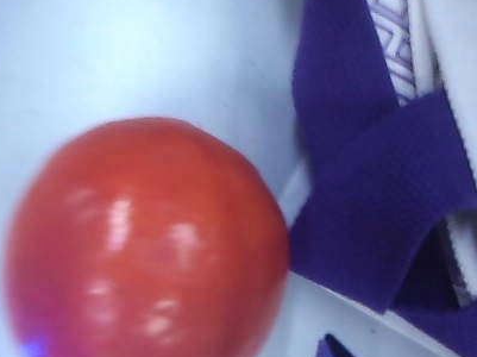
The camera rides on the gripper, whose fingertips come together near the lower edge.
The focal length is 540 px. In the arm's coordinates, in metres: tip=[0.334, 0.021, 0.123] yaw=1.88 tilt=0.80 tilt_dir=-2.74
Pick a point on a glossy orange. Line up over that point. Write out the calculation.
Glossy orange: pixel (146, 254)
Going straight down, the gripper lands at: (130, 330)
Offset right in the image ~ 0.003 m
Offset up in the image ~ 0.016 m
Image right, in the arm's axes = (cos(yaw), sin(yaw)) = (cos(1.88), sin(1.88)) = (-0.304, 0.953)
Image up, in the arm's axes = (-sin(yaw), cos(yaw)) = (-0.953, -0.304)
Move = offset right * image right + offset up * image up = 0.003 * (-0.304, 0.953) + 0.016 * (-0.953, -0.304) = (-0.016, -0.002) m
Target = tip + move = (0.334, 0.021) + (-0.016, -0.002) = (0.318, 0.019) m
Length of the move = sqrt((-0.016)**2 + (-0.002)**2) = 0.016 m
Lined up already (within 0.02 m)? 0.016 < 0.02, so yes
